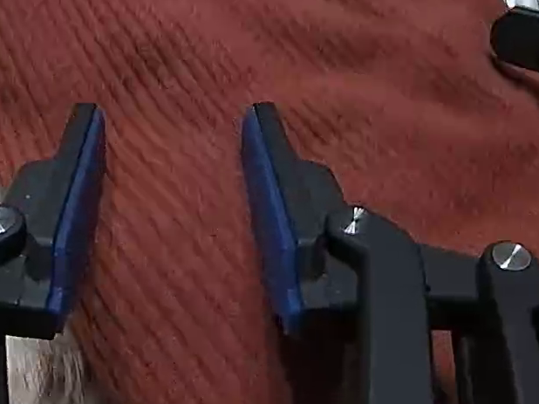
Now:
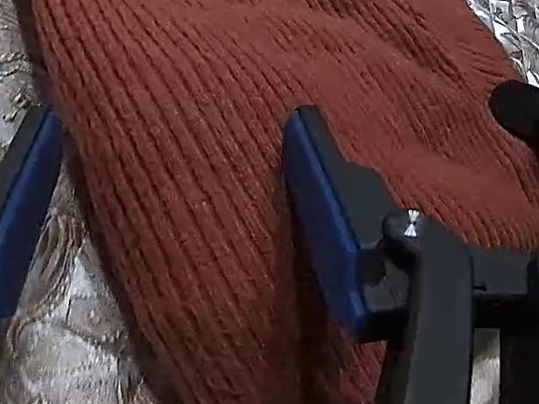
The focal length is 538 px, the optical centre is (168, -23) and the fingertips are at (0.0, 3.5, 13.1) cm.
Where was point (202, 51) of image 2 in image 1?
[191, 156]
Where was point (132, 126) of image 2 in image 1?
[114, 265]
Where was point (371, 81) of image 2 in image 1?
[400, 153]
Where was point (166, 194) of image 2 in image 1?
[155, 328]
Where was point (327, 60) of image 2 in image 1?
[344, 139]
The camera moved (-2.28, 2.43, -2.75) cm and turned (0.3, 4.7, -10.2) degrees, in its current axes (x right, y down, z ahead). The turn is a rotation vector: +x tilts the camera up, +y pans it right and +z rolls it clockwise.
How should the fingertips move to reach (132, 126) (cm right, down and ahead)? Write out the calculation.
In image 1: (114, 265)
Lens distortion: too large to triangulate
Depth ≈ 12.6 cm
Right of the camera = (x - centre x) · depth / focal length = (132 - 168) · 12.6 / 538 = -0.8 cm
Down from the camera = (y - centre y) · depth / focal length = (126 - (-23)) · 12.6 / 538 = 3.5 cm
Offset = (right, down, depth) - fingertips = (-0.8, 3.5, 12.6) - (0.0, 3.5, 13.1) = (-0.8, 0.0, -0.5) cm
Is that point where the fingertips would close? yes
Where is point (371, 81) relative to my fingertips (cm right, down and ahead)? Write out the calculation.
In image 1: (400, 153)
Lens distortion: too large to triangulate
Depth ≈ 15.9 cm
Right of the camera ≈ 6.4 cm
Down from the camera ≈ 3.3 cm
Offset = (right, down, depth) - fingertips = (6.4, 3.3, 15.9) - (0.0, 3.5, 13.1) = (6.4, -0.2, 2.8) cm
Is that point where the fingertips would close? no
